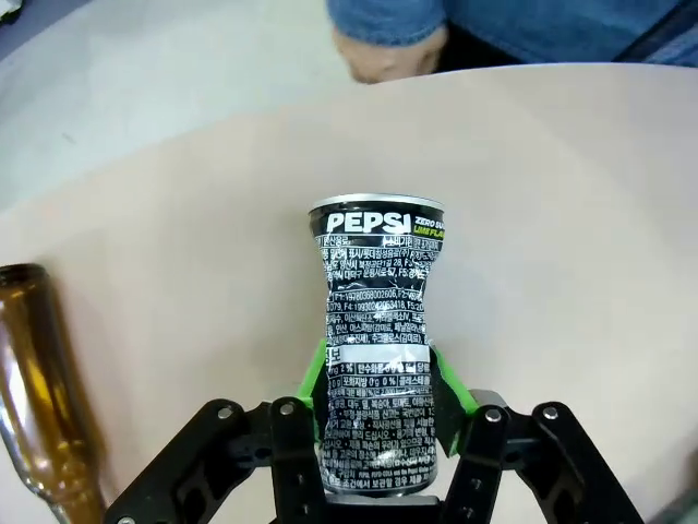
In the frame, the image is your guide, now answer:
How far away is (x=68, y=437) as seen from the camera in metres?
0.16

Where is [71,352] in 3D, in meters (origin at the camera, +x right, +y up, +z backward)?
(-0.156, -0.047, -0.181)

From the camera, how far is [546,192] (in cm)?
19.2

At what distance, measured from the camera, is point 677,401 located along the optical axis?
0.20 meters

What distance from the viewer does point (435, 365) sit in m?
0.13

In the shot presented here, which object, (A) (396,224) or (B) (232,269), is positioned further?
(B) (232,269)

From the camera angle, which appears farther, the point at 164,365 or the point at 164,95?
the point at 164,95

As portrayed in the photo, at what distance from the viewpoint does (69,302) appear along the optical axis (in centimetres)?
18.0

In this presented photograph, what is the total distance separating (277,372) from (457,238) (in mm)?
110

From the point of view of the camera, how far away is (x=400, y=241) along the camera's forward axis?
0.13 m

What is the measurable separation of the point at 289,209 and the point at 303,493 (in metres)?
0.14

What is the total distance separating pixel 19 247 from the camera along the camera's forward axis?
0.18m

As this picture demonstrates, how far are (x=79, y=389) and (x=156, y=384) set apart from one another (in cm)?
5.4

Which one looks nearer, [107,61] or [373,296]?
[373,296]

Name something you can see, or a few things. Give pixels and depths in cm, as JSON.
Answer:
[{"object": "brown bottle", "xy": [33, 382], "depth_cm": 14.6}, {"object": "dented silver Pepsi can", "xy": [377, 284], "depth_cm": 13.2}]

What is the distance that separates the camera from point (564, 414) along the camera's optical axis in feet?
0.32

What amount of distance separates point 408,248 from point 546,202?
10.8 centimetres

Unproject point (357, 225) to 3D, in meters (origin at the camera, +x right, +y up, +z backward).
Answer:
(0.003, 0.014, -0.131)
